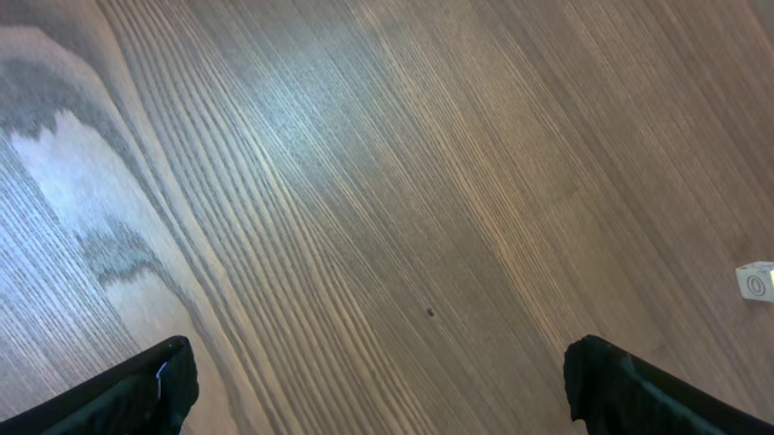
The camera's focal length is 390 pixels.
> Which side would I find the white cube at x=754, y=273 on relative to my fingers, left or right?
Right
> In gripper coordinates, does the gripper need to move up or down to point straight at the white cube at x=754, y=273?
Down
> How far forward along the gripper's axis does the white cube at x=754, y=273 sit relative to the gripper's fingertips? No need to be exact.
23 cm
